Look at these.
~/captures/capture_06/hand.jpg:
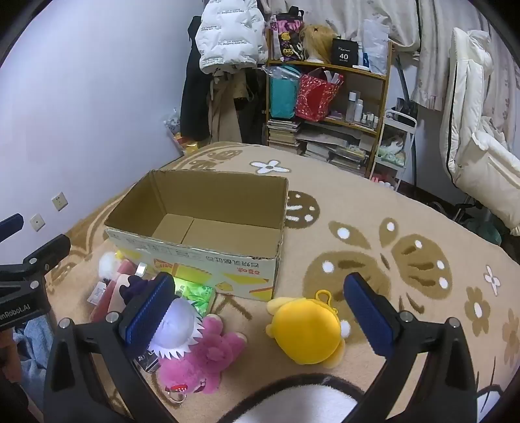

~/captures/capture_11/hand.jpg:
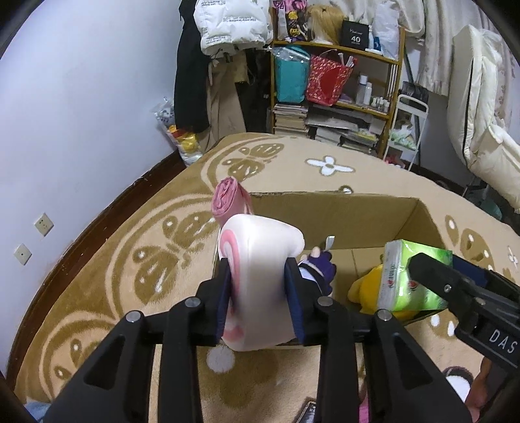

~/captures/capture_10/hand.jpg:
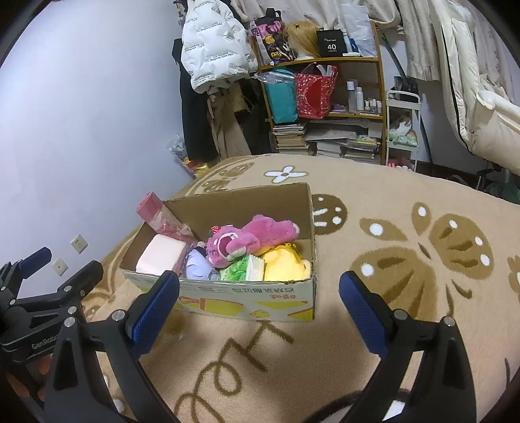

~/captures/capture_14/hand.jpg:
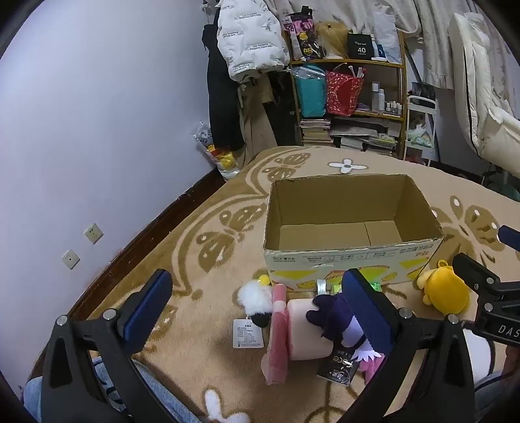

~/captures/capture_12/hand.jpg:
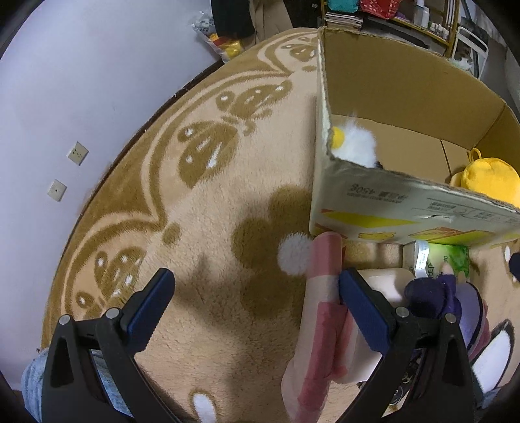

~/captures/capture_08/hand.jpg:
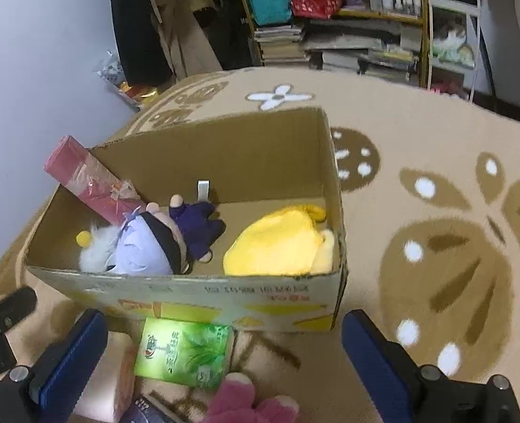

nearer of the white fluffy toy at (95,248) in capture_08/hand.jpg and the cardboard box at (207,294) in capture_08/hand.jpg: The cardboard box
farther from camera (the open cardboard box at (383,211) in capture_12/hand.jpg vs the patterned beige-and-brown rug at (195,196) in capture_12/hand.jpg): The patterned beige-and-brown rug
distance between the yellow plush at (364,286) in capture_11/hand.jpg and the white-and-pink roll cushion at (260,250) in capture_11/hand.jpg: 17.9 centimetres
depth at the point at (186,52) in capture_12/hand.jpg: 78.1 centimetres
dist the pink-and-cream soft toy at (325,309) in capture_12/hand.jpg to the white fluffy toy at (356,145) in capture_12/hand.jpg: 11.1 centimetres
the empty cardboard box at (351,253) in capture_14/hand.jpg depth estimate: 20.2 centimetres
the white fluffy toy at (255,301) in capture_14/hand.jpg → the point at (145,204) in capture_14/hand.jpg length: 106.6 centimetres
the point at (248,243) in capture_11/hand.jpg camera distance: 9.5 centimetres
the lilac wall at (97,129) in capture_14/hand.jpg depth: 69.5 centimetres
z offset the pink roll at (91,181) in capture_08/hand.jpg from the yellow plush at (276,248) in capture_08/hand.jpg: 4.6 centimetres
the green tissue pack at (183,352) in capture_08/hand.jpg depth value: 19.7 centimetres
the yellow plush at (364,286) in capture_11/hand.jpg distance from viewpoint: 20.3 centimetres
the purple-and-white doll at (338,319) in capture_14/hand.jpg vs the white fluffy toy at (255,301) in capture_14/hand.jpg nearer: The purple-and-white doll
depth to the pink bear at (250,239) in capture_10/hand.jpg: 23.0 centimetres
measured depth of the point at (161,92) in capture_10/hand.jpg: 101.4 centimetres
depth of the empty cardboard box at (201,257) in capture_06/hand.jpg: 20.6 centimetres
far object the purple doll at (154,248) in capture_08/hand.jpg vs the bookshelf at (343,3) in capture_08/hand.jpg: The bookshelf
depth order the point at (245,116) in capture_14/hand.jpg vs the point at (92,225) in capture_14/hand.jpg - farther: The point at (245,116) in capture_14/hand.jpg
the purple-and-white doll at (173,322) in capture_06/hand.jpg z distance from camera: 17.8 centimetres
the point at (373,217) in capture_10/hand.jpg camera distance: 32.4 centimetres
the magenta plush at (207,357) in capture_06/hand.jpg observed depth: 16.9 centimetres
